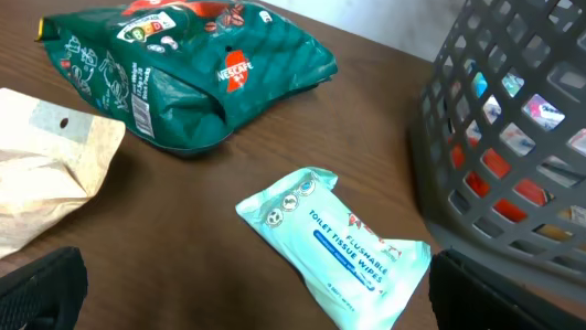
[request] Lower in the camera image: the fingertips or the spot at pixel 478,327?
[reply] The spot at pixel 478,327 is lower in the camera image.
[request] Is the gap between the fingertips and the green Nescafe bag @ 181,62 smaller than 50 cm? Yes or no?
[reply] Yes.
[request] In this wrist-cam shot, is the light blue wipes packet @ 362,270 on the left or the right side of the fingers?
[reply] Right, I think.
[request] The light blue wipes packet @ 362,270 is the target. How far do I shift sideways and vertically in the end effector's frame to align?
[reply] It's 66 mm right and 96 mm down.
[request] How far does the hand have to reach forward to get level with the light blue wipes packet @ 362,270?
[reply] Roughly 92 mm.
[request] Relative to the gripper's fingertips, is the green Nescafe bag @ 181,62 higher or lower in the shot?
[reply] In the shot, the green Nescafe bag @ 181,62 appears higher than the gripper's fingertips.
